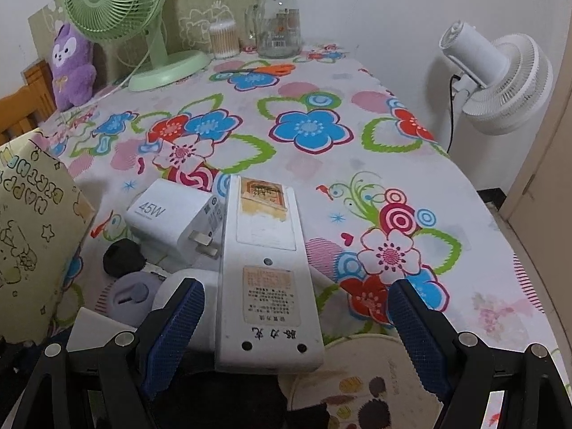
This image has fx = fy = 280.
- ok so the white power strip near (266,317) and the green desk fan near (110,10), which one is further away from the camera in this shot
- The green desk fan.
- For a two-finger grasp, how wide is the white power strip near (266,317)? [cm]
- Just about 4.3 centimetres.
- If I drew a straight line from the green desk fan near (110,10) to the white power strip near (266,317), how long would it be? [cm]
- Looks like 46.3 centimetres.
